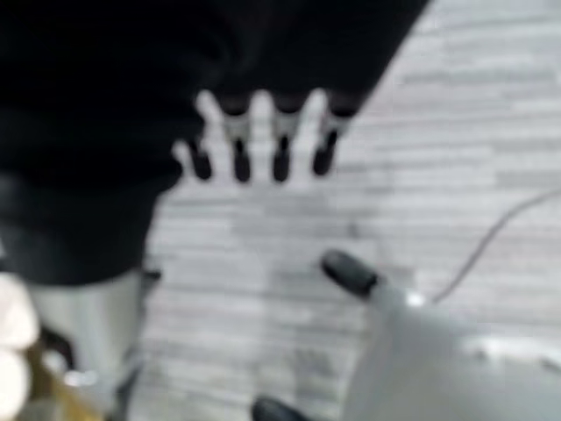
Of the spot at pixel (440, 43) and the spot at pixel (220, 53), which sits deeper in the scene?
Of the spot at pixel (440, 43) and the spot at pixel (220, 53), the one with the larger depth is the spot at pixel (440, 43).
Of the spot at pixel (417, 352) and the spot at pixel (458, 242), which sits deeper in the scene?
Of the spot at pixel (417, 352) and the spot at pixel (458, 242), the one with the larger depth is the spot at pixel (458, 242).
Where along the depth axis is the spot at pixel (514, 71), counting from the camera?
The spot at pixel (514, 71) is at a depth of 56.7 centimetres.
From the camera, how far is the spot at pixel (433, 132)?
The spot at pixel (433, 132) has a depth from the camera of 58.3 centimetres.
